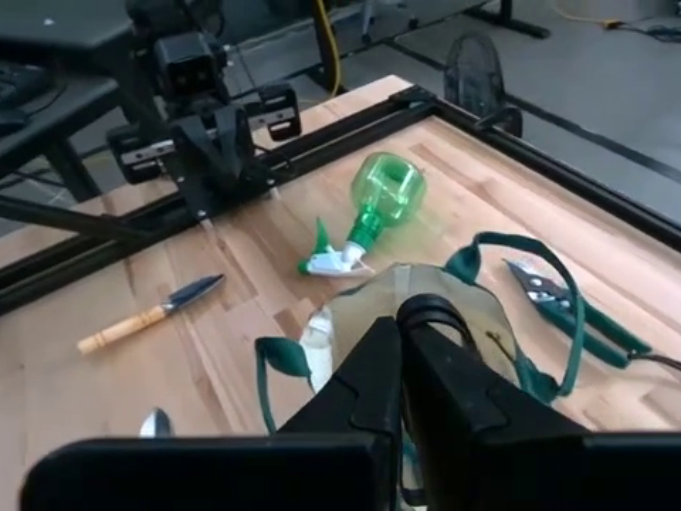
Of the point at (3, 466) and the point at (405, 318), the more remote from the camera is the point at (3, 466).
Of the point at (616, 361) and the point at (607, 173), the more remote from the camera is the point at (607, 173).
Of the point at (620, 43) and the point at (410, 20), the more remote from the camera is the point at (410, 20).
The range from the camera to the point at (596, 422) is 382 mm.
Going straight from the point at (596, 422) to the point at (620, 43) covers 3136 mm.
